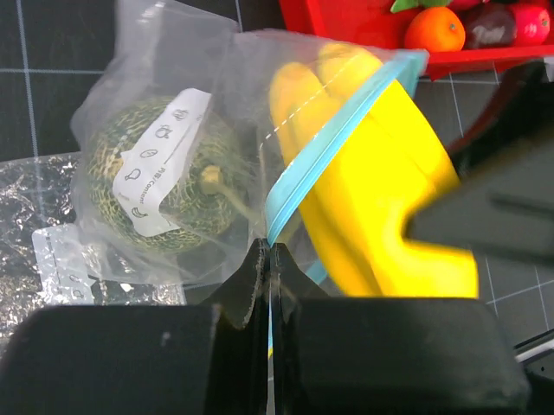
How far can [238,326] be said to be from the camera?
0.042 meters

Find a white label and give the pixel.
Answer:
(166, 163)

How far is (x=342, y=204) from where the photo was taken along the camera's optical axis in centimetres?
14.3

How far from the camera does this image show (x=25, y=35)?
0.300 metres

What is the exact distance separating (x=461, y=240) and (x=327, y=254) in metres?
0.057

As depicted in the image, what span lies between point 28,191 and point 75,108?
0.085 meters

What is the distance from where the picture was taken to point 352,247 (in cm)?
14.7

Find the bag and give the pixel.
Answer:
[130, 52]

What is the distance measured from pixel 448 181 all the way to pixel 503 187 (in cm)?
2.1

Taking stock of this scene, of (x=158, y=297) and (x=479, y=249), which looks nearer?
(x=479, y=249)

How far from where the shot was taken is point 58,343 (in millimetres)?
32

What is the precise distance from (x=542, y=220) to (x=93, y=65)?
0.365 meters

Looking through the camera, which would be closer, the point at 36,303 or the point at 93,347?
the point at 93,347

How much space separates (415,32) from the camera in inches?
16.98

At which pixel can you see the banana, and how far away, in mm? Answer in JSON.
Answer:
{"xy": [372, 199], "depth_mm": 140}

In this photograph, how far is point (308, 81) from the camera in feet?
0.560

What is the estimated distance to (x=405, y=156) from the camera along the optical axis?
0.145 metres

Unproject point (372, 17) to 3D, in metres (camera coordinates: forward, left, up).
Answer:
(0.447, -0.126, 0.255)

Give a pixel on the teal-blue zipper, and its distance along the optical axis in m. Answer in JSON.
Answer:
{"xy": [322, 160], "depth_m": 0.134}

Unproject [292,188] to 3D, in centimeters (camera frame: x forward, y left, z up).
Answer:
(13.2, -0.6, 0.8)

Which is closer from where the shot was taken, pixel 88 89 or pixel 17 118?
pixel 17 118
